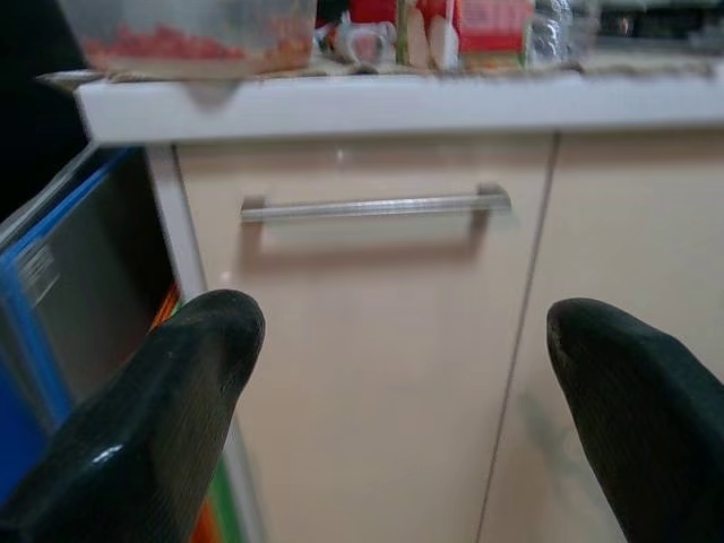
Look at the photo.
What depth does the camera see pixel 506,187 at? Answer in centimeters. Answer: 31.7 centimeters
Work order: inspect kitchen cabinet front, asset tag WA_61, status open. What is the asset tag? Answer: WA_61
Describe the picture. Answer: A gripper's two dark fingers face a cream cabinet front with a horizontal bar handle, below a white countertop cluttered with containers and packages.
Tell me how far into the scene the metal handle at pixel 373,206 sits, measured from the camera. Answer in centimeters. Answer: 30.5 centimeters
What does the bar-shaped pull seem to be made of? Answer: It seems to be made of metal.
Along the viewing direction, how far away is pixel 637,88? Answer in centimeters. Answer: 27.8 centimeters
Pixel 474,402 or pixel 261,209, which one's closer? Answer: pixel 261,209
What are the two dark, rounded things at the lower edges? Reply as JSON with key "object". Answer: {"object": "gripper fingers"}
